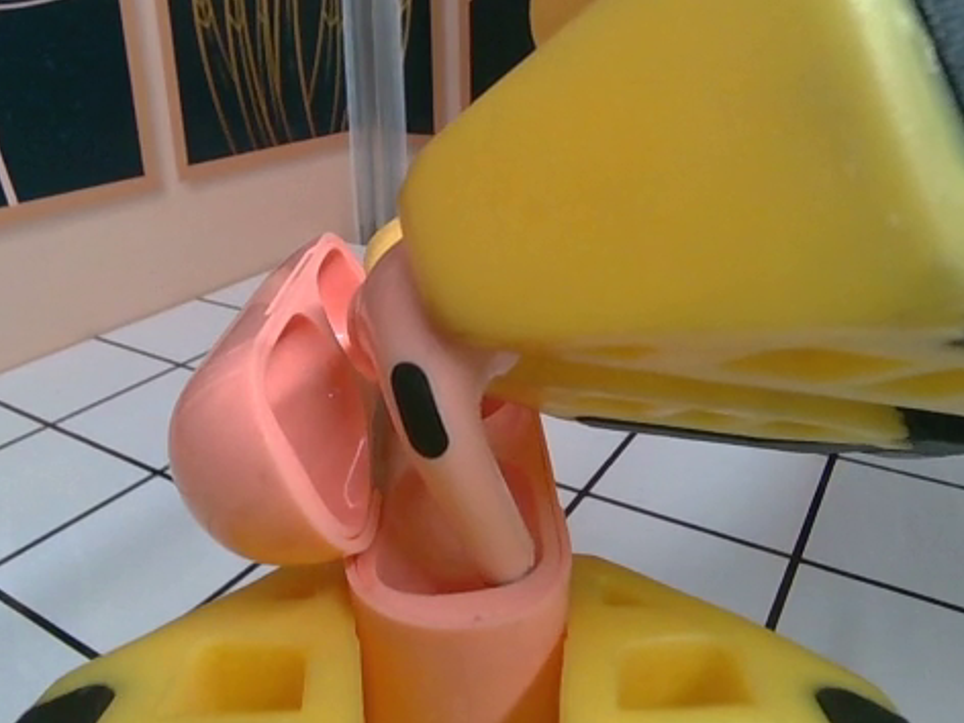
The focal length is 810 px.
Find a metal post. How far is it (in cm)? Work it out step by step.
Position in the image: (374, 17)
Edge pixels: (343, 27), (400, 26)
Apparent span = √((400 − 343)² + (27 − 26)²) = 57 px
Real span ≈ 5.6 cm
Distance from the camera = focal length × real span ÷ apparent span = 810 × 5.6 ÷ 57 = 79.6 cm
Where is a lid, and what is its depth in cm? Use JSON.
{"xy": [268, 446], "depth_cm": 6.5}
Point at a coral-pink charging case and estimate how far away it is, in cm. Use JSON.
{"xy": [452, 632], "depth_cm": 6.7}
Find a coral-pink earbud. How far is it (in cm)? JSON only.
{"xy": [440, 438], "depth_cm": 6.3}
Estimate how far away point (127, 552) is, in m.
0.37
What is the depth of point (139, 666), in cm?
6.6
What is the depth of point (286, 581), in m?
0.08
